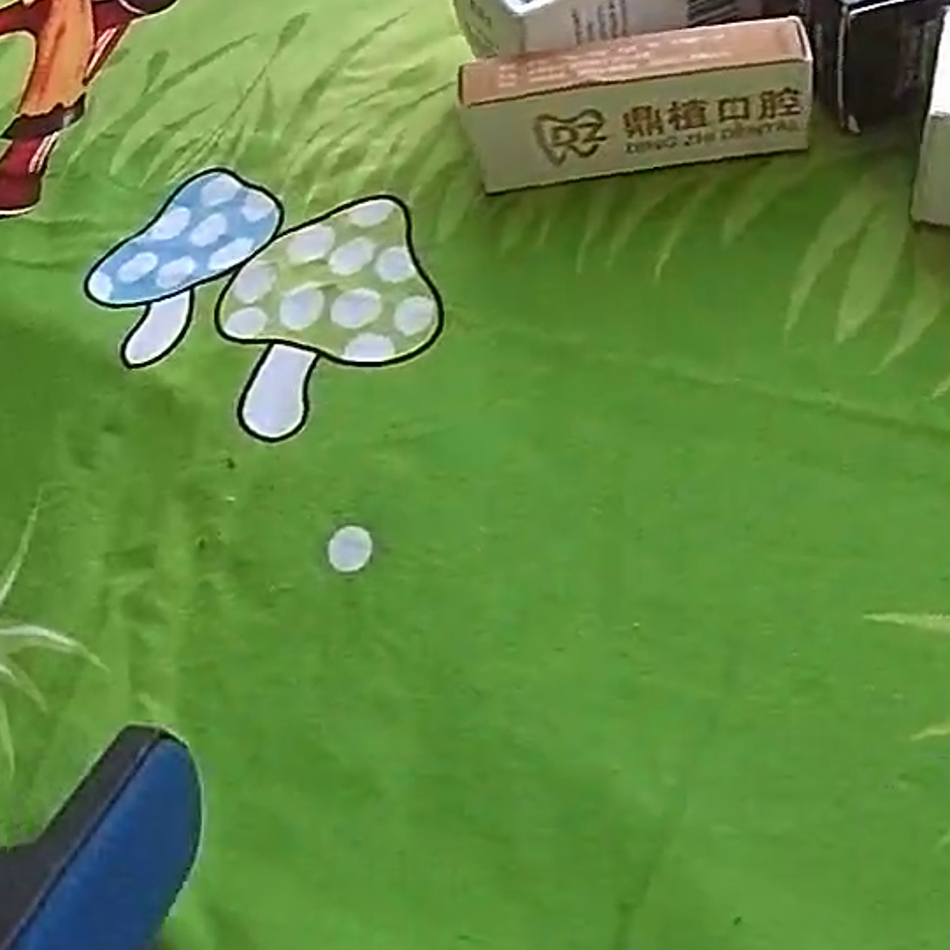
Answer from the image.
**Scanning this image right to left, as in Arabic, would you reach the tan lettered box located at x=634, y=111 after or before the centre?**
before

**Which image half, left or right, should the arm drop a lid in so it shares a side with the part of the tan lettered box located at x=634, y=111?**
right

